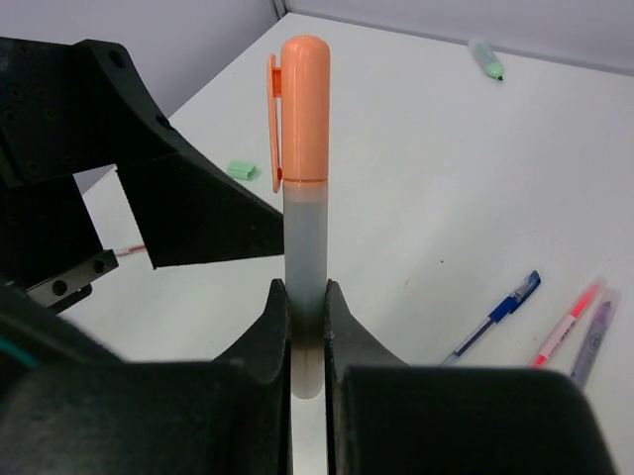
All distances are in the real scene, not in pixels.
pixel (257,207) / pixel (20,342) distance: 9.7 cm.
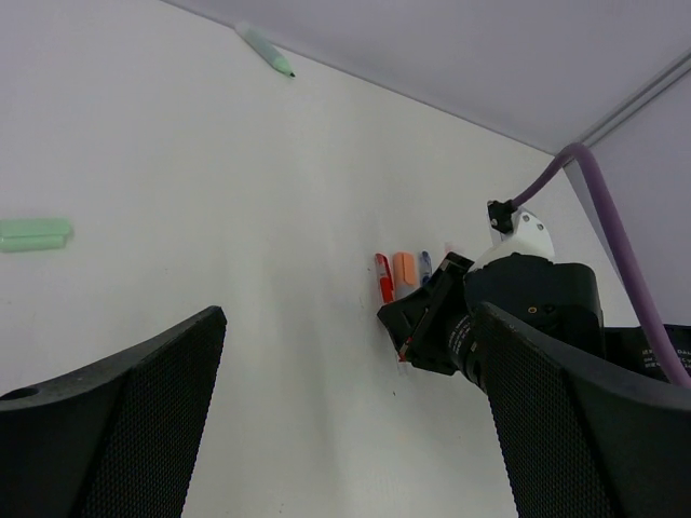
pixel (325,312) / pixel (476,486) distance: 22.1 cm.
